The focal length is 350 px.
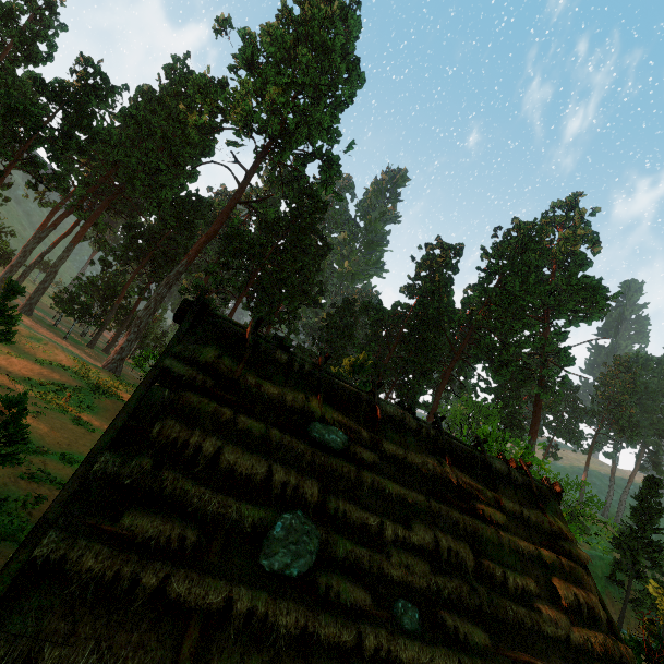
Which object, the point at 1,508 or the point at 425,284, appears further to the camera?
the point at 425,284

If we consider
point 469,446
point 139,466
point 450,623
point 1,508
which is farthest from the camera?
point 1,508

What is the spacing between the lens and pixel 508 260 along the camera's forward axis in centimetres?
5180

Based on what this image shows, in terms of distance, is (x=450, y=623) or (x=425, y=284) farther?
(x=425, y=284)

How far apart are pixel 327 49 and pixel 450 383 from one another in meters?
48.5

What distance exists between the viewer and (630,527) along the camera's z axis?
3881cm

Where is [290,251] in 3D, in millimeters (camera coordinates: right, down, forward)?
(-4524, -8798, 38256)

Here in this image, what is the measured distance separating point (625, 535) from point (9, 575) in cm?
5247

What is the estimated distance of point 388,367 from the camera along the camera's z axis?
46212 mm

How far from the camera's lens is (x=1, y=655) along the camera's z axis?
3284 mm

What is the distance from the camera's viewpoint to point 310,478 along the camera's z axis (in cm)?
646

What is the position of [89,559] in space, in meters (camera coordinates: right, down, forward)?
(-2.79, 2.63, 3.97)

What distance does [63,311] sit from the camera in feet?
122

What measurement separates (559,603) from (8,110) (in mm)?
43577

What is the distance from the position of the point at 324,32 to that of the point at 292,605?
52.4 meters

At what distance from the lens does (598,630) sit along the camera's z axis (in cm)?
804

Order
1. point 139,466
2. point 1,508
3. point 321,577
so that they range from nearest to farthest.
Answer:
point 139,466
point 321,577
point 1,508

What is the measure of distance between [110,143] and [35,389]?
1171 inches

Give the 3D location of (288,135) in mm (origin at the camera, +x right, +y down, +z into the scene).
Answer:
(-4818, -21682, 38881)

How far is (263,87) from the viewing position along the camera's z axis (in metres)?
39.2

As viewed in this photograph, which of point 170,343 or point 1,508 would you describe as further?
point 1,508

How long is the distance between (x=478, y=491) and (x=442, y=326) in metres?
42.4

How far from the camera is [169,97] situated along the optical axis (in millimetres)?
42114
